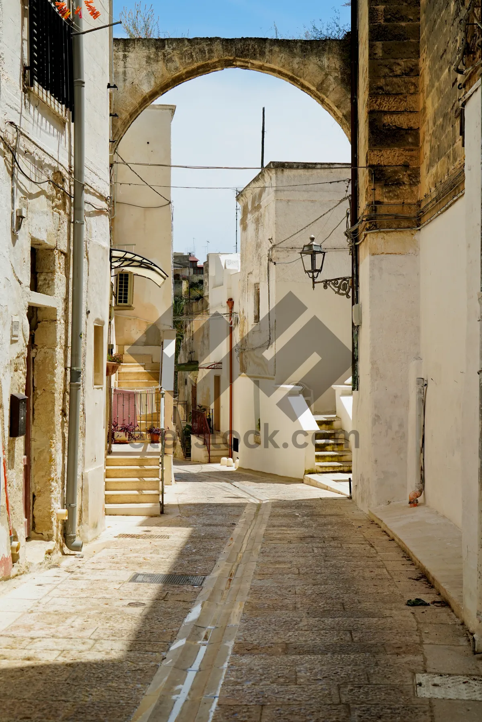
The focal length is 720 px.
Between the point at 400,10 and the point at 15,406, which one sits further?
the point at 400,10

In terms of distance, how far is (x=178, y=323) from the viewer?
3631 cm

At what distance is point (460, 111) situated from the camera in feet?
20.8

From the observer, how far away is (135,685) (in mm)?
4020

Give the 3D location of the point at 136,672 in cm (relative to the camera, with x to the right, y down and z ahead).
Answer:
(-61, 182, 420)

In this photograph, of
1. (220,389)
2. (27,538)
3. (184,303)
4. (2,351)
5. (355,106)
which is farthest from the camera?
(184,303)

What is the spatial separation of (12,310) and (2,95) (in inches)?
67.2

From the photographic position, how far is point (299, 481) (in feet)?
53.0

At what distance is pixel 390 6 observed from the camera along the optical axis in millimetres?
10328

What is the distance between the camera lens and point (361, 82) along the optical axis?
11266 mm

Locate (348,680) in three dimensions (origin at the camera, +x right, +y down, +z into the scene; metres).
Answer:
(0.61, 1.81, 4.09)

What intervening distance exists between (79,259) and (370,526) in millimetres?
5064

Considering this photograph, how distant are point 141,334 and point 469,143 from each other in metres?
13.7

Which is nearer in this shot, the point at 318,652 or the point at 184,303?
the point at 318,652

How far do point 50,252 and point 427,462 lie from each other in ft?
18.0

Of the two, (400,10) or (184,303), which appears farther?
(184,303)

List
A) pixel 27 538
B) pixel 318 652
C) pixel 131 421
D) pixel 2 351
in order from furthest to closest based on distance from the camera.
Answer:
pixel 131 421
pixel 27 538
pixel 2 351
pixel 318 652

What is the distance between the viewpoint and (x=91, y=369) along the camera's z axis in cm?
841

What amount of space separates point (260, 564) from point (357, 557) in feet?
3.36

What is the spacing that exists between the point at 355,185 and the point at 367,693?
8.84 m

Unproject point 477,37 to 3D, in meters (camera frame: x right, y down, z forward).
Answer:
(1.66, -2.28, 5.08)

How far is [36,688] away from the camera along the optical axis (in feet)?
12.8

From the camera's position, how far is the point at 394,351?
407 inches
